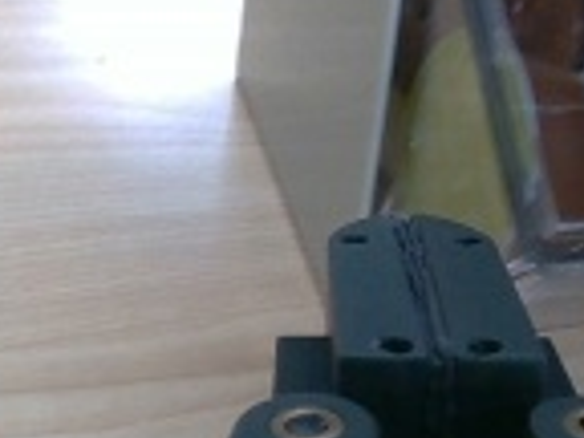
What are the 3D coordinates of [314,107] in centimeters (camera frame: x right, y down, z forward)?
(0.7, -3.0, 24.3)

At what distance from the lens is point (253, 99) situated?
0.30m

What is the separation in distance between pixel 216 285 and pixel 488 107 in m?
0.11

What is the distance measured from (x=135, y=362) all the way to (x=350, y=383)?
0.14 meters

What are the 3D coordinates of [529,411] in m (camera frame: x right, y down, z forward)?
(0.024, 0.019, 0.085)

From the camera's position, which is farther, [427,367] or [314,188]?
[314,188]

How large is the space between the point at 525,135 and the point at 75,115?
171mm

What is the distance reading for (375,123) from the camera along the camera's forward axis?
0.670 ft

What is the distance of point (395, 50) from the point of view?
0.647 feet

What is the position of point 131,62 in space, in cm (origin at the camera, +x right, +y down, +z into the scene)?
(-5.4, -5.3, 31.4)

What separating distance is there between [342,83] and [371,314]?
0.13 metres

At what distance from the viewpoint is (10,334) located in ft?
0.73

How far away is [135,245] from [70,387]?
51mm

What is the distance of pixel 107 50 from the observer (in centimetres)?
31.7

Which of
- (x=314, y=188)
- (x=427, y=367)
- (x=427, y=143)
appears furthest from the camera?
(x=314, y=188)

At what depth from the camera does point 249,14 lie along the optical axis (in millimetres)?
298

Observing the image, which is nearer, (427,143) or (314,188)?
(427,143)

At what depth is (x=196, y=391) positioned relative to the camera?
217 mm

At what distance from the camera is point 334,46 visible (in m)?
0.22

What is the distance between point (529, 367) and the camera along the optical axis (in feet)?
0.28

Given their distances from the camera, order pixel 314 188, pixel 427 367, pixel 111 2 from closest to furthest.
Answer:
pixel 427 367 < pixel 314 188 < pixel 111 2

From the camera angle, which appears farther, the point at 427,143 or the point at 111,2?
the point at 111,2

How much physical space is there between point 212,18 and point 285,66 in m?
0.09
